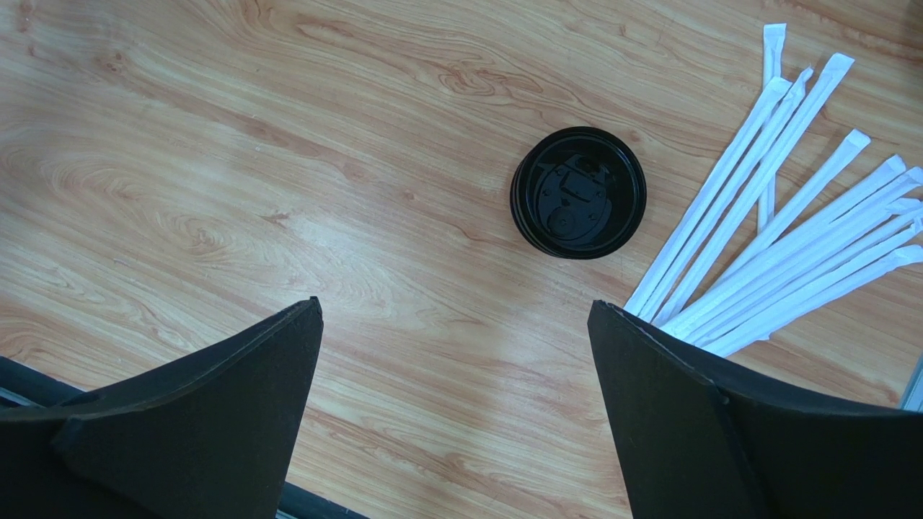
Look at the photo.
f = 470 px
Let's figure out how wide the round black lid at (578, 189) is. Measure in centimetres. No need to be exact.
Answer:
The physical width of the round black lid at (578, 189) comes out to 10 cm.
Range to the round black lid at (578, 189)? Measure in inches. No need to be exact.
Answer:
In camera coordinates, the round black lid at (578, 189) has a depth of 13 in.
